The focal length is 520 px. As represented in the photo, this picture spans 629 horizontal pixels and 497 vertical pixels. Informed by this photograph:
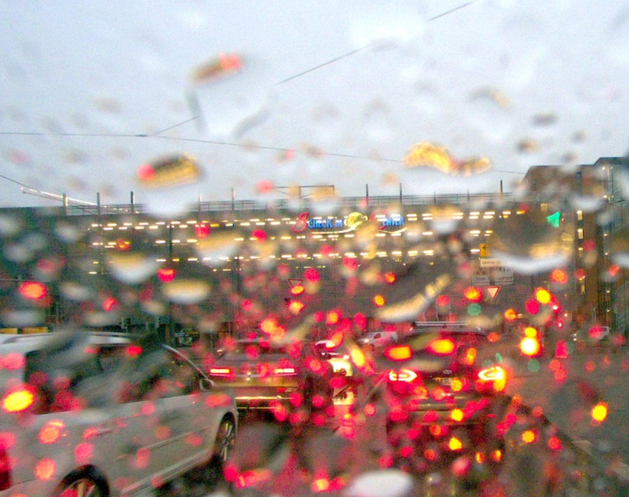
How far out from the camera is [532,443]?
250 inches

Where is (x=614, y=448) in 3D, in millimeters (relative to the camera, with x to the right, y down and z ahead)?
(3948, 2564, 5891)

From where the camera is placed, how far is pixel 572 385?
40.5 feet

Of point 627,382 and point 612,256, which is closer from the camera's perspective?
point 627,382

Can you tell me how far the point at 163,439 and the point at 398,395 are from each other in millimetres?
3131

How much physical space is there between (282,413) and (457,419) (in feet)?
13.1

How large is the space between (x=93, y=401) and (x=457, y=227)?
2379 centimetres

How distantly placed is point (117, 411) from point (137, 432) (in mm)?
322

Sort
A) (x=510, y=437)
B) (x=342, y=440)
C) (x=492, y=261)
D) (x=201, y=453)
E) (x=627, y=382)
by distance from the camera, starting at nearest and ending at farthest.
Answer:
(x=201, y=453)
(x=510, y=437)
(x=342, y=440)
(x=627, y=382)
(x=492, y=261)

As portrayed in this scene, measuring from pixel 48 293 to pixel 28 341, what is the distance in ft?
144

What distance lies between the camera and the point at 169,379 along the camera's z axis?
5.28 m

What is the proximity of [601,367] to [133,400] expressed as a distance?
16632 mm

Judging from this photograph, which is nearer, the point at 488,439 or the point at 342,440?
the point at 488,439

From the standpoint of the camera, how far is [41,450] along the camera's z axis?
372 centimetres

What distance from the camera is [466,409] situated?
671 centimetres

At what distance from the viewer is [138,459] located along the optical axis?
472cm

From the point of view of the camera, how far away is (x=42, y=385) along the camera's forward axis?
3794 mm

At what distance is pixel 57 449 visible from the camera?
3.85 metres

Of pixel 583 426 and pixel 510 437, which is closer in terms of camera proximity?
pixel 510 437

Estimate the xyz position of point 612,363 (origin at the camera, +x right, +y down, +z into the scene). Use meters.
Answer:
(11.67, 4.26, 17.96)

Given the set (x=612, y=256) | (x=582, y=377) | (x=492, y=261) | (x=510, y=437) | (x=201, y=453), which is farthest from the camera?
(x=612, y=256)

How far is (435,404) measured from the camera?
6789 mm

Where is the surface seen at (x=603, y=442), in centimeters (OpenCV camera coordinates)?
(406, 266, 636)
